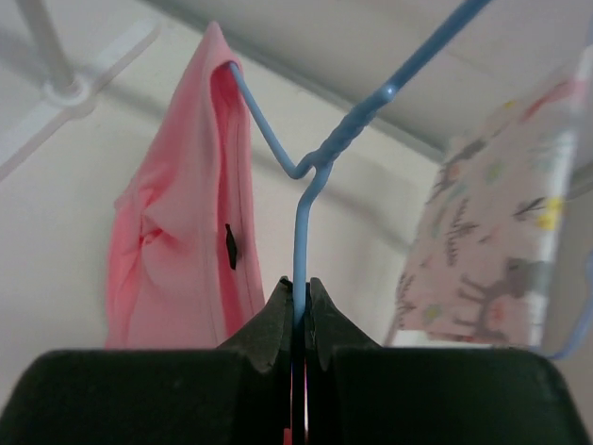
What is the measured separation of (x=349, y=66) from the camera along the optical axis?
0.629 m

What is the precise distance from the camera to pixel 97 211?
479 millimetres

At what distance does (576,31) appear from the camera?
465mm

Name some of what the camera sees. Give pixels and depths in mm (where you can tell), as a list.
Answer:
- hanger (299, 234)
- white printed garment (496, 242): 324 mm

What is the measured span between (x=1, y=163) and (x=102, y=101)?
0.154 metres

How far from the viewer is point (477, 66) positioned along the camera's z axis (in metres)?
0.547

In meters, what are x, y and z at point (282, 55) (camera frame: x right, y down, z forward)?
(-0.025, -0.297, 0.659)

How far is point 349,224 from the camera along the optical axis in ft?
1.849

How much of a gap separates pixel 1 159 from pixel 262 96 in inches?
14.39

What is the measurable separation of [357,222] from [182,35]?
421 millimetres

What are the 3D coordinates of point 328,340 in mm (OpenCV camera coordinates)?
(7, 26, 81)

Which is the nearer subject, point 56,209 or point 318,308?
point 318,308

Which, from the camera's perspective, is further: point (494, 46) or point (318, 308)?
point (494, 46)

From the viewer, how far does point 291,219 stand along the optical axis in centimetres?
54.3

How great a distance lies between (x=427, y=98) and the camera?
62.4cm

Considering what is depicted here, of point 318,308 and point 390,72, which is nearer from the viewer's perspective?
point 318,308

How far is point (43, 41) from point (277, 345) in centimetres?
49.4

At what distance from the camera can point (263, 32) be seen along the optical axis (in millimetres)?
636
